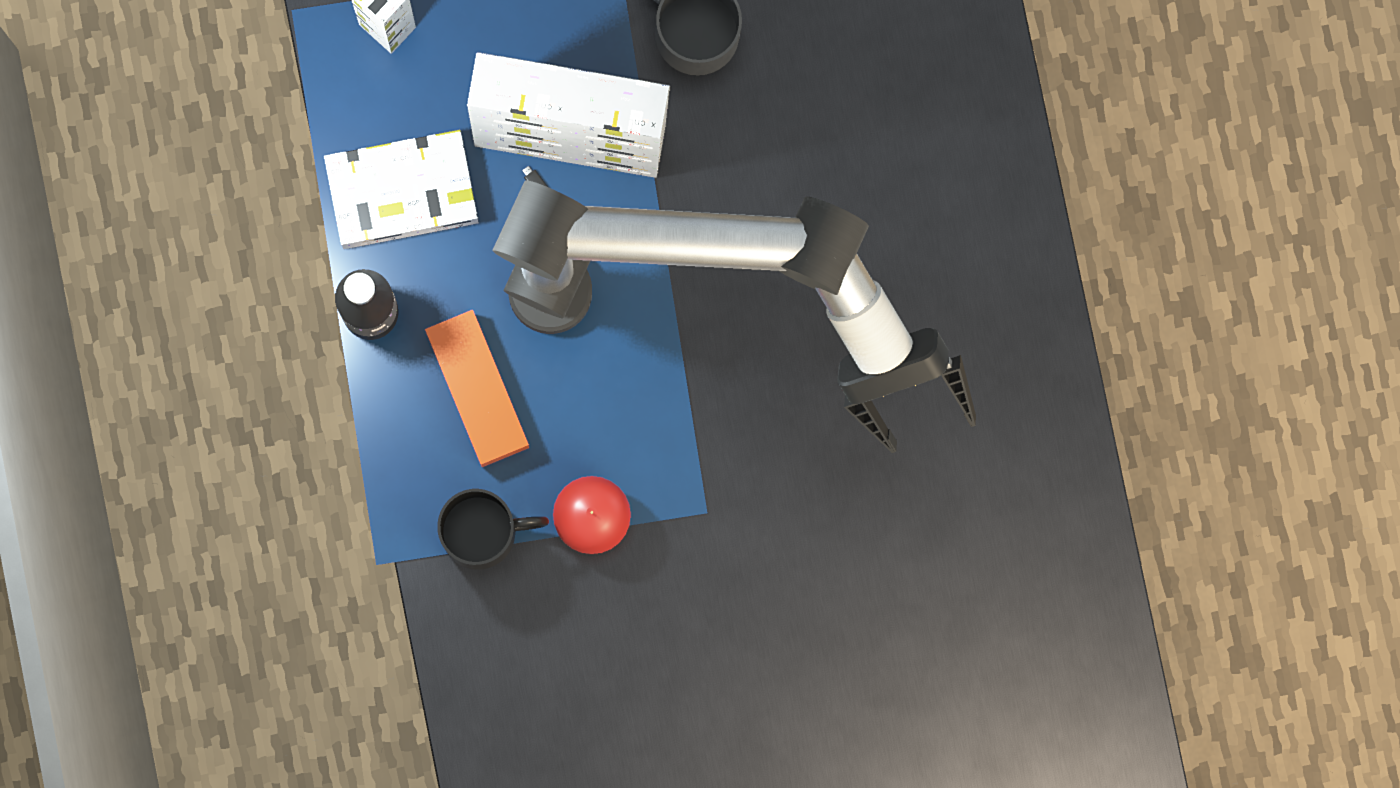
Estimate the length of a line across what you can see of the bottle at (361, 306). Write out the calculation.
True span: about 5.9 cm
Opposite edges: (341, 317), (392, 291)
Span in the image = sqrt((392 - 341)^2 + (317 - 291)^2) = 57 px
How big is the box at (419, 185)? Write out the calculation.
True span: about 14.6 cm
Opposite edges: (333, 202), (468, 176)
Span in the image = sqrt((468 - 333)^2 + (202 - 176)^2) = 137 px
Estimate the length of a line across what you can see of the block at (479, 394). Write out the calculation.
True span: about 15.7 cm
Opposite edges: (449, 320), (505, 457)
Span in the image = sqrt((505 - 449)^2 + (457 - 320)^2) = 148 px
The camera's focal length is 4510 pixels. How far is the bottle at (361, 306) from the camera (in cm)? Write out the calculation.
Depth = focal length * true span / span in the image = 4510 * 5.9 / 57 = 466.8 cm
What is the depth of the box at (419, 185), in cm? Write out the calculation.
Depth = focal length * true span / span in the image = 4510 * 14.6 / 137 = 480.6 cm
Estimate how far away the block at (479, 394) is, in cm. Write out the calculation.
Depth = focal length * true span / span in the image = 4510 * 15.7 / 148 = 478.4 cm
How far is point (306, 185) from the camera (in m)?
5.531
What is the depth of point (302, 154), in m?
5.535
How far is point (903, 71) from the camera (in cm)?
484.6
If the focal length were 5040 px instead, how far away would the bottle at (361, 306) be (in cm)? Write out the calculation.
Depth = focal length * true span / span in the image = 5040 * 5.9 / 57 = 521.7 cm
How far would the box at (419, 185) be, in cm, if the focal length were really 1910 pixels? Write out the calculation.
Depth = focal length * true span / span in the image = 1910 * 14.6 / 137 = 203.5 cm
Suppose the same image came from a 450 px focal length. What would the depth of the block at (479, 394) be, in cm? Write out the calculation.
Depth = focal length * true span / span in the image = 450 * 15.7 / 148 = 47.7 cm
